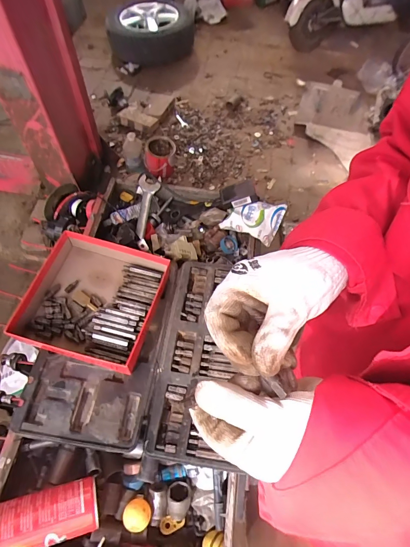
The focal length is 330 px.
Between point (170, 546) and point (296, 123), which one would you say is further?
point (296, 123)

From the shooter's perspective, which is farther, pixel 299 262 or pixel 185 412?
pixel 185 412

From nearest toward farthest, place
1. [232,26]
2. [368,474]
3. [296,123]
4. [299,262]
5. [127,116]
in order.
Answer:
[368,474] < [299,262] < [127,116] < [296,123] < [232,26]

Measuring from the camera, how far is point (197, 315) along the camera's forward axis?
0.578 meters

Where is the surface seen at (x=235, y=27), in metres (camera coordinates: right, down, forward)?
(0.207, -1.680, 2.221)

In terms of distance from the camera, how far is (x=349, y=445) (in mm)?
206

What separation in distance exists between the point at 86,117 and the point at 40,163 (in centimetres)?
26.6

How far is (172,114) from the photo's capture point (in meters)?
1.751

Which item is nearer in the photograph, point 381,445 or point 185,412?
point 381,445

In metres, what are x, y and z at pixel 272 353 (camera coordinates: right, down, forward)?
(0.047, 0.056, 0.227)

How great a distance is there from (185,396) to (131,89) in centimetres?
176.2

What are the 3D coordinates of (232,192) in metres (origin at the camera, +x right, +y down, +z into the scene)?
(0.141, -0.409, 1.651)

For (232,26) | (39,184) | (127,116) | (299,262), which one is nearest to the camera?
(299,262)

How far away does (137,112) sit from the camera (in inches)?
66.20

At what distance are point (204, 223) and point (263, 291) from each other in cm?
48.3

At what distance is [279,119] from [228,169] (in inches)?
22.22

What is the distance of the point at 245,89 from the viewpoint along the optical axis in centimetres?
203.3

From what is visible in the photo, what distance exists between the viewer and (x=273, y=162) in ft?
5.844

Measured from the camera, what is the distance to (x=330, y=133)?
6.194ft

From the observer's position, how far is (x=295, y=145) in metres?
1.880

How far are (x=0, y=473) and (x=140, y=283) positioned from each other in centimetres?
34.8

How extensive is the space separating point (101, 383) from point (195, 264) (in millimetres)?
260

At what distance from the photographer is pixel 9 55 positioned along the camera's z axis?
2.934 feet
